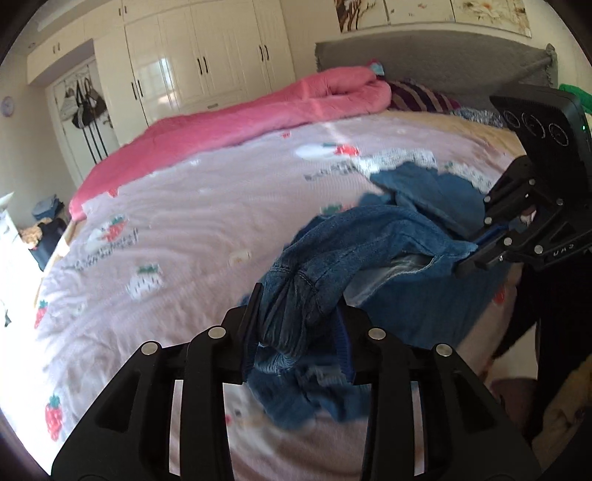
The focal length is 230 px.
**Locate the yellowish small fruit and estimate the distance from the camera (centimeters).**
The camera can't see the yellowish small fruit from here.

**Say the depth of the point at (461, 86). Round it.**
89 centimeters.

**Locate a pink quilt and estimate the distance from the camera (centimeters).**
(237, 118), 71 centimeters

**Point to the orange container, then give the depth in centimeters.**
There isn't an orange container in this view.

**Estimate depth: the bed at (192, 222). Round it.**
The bed at (192, 222) sits about 38 centimeters away.

